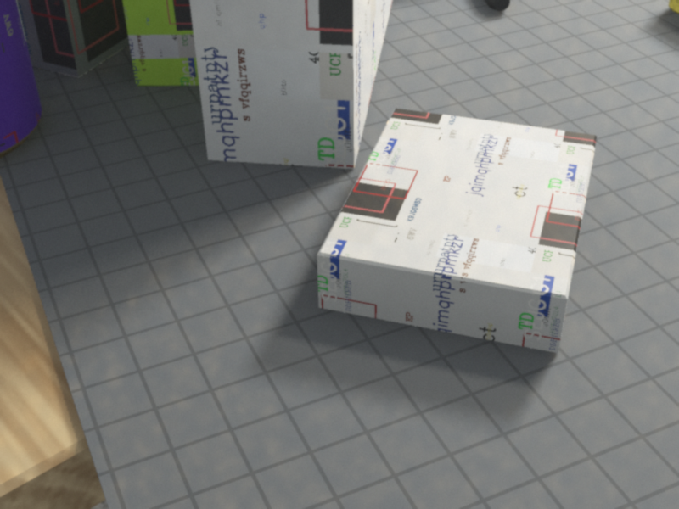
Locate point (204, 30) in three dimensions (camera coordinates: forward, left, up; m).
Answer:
(0.335, 0.047, 0.079)

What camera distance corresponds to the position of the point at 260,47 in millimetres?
336

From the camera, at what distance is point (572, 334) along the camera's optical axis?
28.8 centimetres

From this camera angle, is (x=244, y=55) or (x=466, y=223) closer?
(x=466, y=223)

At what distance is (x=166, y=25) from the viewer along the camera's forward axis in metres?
0.401

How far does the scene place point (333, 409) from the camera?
265 millimetres

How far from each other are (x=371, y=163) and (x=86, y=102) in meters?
0.149

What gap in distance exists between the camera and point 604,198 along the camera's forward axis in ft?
1.132

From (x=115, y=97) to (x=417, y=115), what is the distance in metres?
0.141

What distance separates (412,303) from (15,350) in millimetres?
121

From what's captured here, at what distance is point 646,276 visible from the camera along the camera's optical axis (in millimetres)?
309

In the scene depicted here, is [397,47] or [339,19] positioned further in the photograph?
[397,47]

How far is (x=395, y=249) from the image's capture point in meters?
0.286

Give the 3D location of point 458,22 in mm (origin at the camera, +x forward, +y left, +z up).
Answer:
(468, -58, 114)

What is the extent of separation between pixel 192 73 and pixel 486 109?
12.8 cm

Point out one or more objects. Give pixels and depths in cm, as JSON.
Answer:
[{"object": "box", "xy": [462, 229], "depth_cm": 29.4}]

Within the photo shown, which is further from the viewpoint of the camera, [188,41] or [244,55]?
[188,41]

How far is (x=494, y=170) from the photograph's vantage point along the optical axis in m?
0.320
